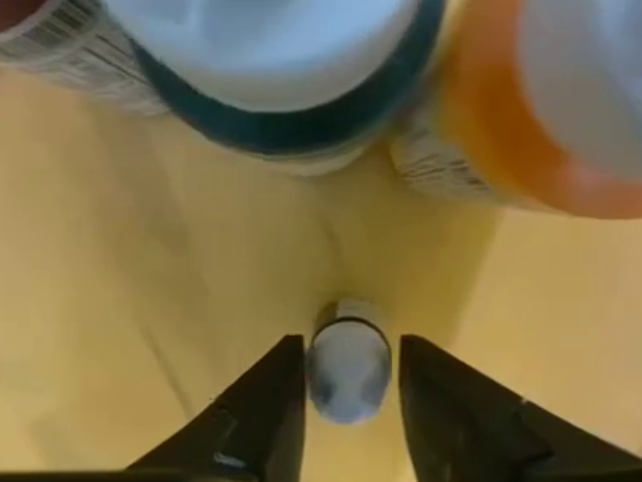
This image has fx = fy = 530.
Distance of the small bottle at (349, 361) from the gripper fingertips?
1.0 centimeters
